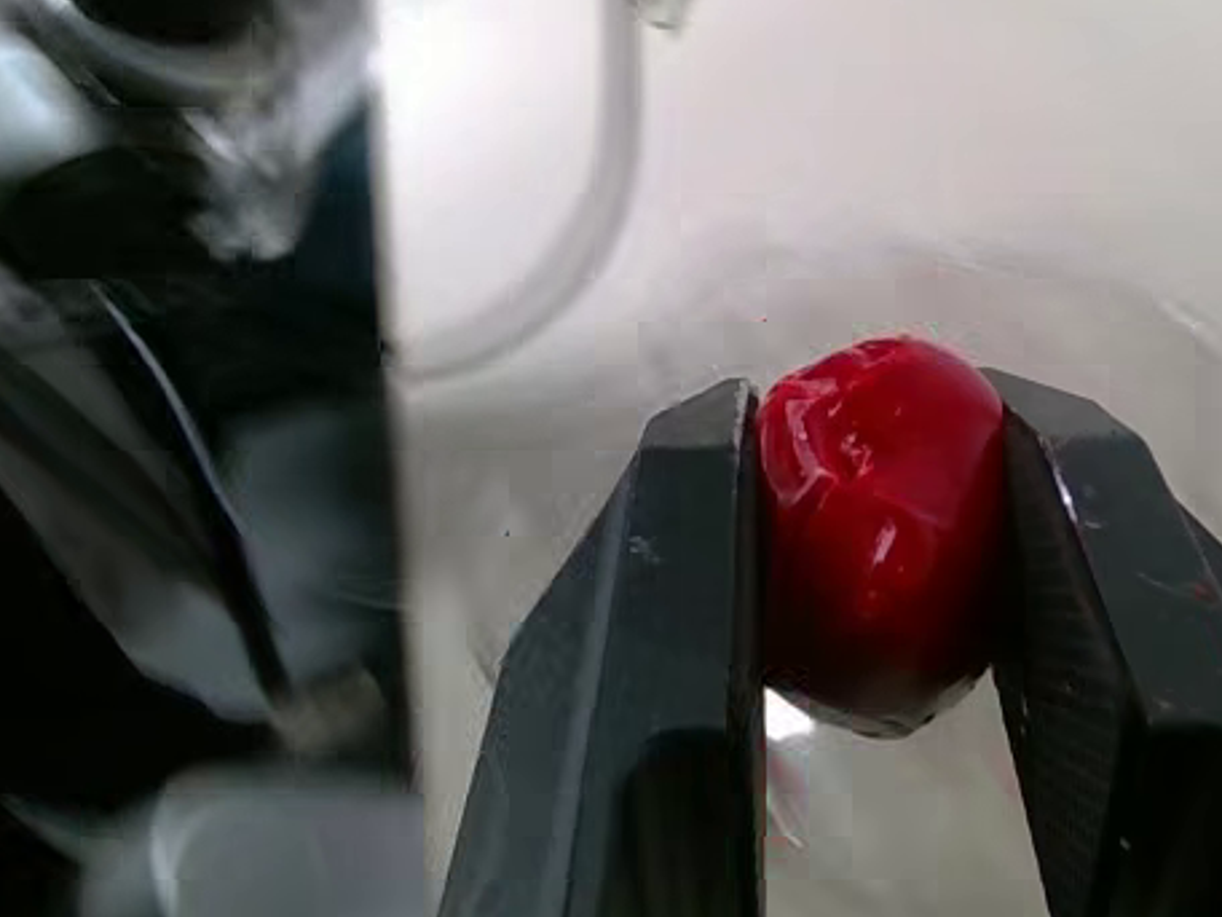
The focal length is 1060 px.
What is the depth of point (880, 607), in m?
0.073
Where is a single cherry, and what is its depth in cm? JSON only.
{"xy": [883, 521], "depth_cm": 7.5}
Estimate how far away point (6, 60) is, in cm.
28.3
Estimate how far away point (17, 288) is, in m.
0.311
